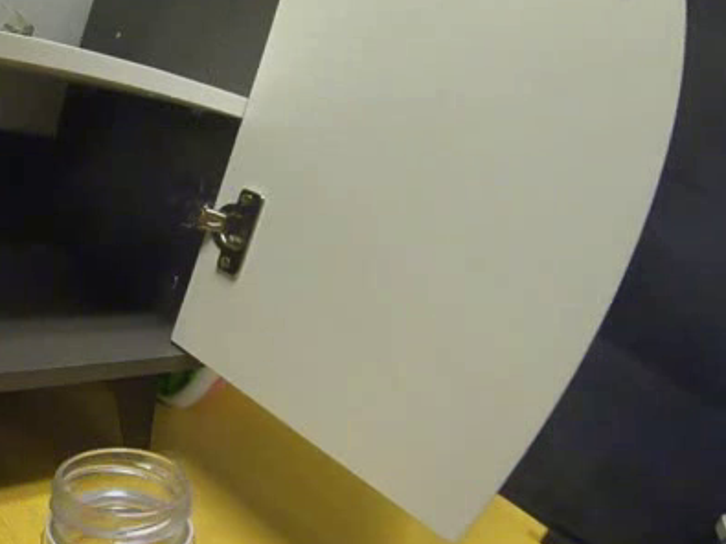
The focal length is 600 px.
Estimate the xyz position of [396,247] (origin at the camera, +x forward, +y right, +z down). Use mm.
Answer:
(311, 18, -15)

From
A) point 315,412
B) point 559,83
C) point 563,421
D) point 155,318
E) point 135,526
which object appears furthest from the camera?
point 563,421

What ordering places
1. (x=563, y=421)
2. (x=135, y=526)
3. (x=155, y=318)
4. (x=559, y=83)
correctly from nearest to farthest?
(x=135, y=526) < (x=559, y=83) < (x=155, y=318) < (x=563, y=421)

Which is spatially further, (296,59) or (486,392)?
(296,59)

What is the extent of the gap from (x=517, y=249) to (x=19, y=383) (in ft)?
0.878

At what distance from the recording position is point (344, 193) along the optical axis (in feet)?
1.075

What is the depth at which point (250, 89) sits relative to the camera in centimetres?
37.5

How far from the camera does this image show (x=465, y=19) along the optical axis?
11.57 inches

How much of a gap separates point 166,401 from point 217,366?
0.598 feet

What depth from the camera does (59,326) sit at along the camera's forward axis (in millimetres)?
333

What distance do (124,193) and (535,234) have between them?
0.319 m

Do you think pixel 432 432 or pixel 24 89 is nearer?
pixel 432 432

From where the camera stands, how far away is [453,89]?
0.978ft

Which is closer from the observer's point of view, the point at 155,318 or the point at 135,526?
the point at 135,526

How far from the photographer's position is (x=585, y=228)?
10.38 inches

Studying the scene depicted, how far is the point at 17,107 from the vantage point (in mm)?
442

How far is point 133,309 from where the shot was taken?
40.4cm

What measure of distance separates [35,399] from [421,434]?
1.071 feet

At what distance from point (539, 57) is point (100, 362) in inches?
12.23

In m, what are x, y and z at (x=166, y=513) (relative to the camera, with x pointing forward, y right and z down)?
(0.114, -0.040, 0.061)

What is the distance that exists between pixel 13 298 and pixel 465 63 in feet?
1.088

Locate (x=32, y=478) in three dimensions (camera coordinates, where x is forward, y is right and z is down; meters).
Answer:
(0.329, -0.219, 0.162)

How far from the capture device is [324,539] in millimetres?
421
